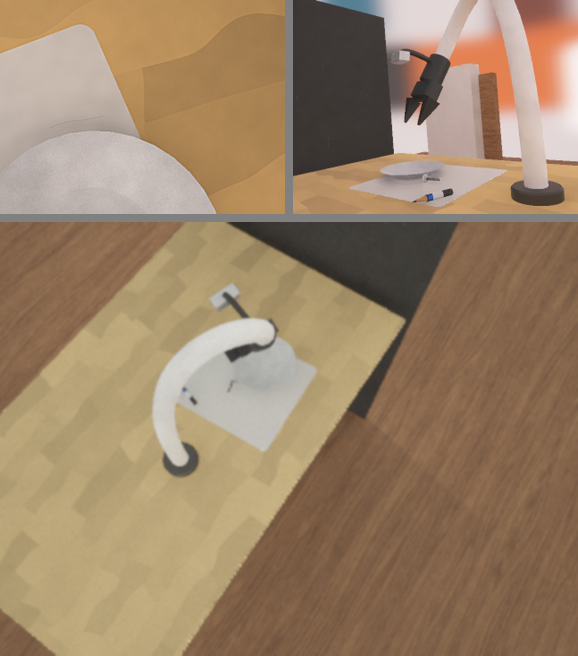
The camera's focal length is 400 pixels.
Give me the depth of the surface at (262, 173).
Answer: Its depth is about 332 millimetres.
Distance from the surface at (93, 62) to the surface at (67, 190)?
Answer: 98 millimetres
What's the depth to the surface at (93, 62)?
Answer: Depth: 311 millimetres.
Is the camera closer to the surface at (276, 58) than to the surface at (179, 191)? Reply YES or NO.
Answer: NO
